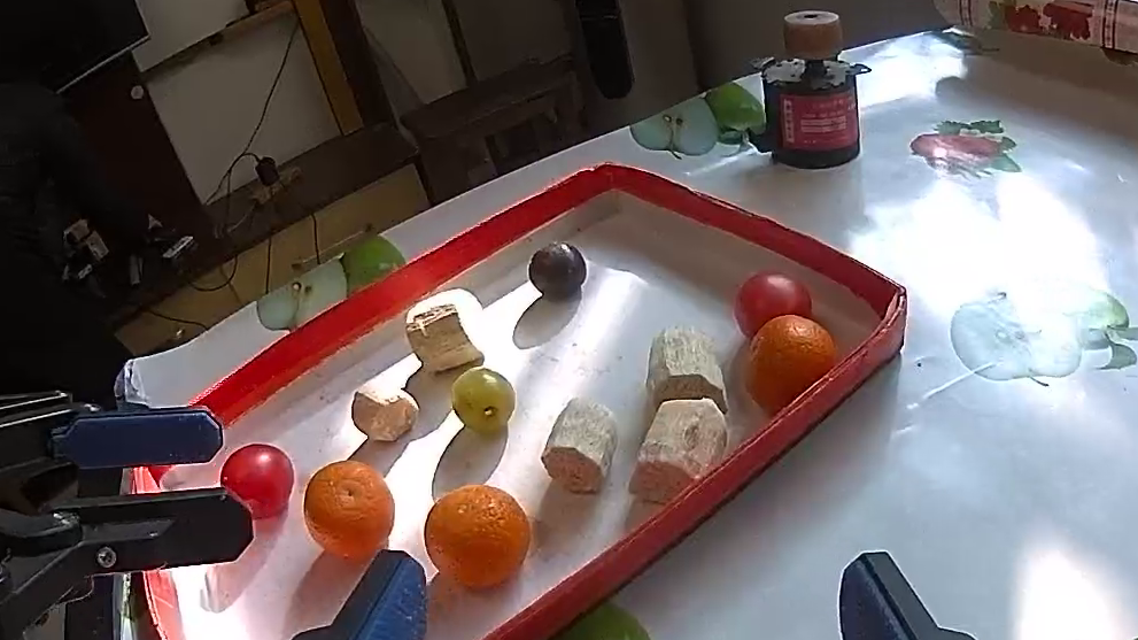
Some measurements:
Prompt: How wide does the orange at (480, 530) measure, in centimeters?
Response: 3.4 centimetres or so.

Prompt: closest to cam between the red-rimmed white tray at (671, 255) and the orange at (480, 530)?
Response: The orange is closest.

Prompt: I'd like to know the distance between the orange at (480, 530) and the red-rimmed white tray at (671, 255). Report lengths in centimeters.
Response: My estimate is 18.9 centimetres.

